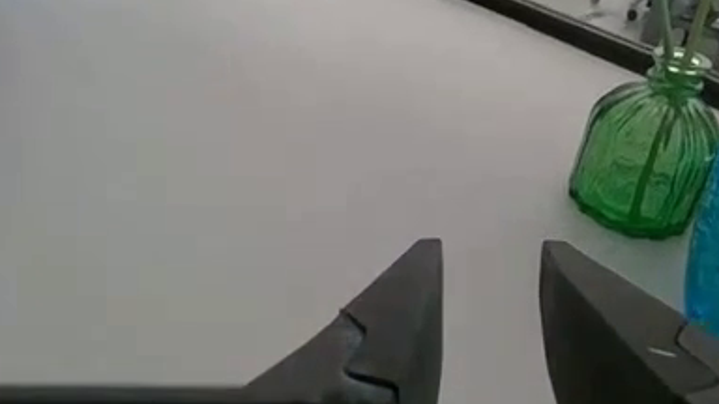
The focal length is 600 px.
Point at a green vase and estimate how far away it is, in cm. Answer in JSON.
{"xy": [650, 141], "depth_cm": 27.0}
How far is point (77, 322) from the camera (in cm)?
19.6
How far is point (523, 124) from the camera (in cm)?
36.6
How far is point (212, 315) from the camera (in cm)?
20.8
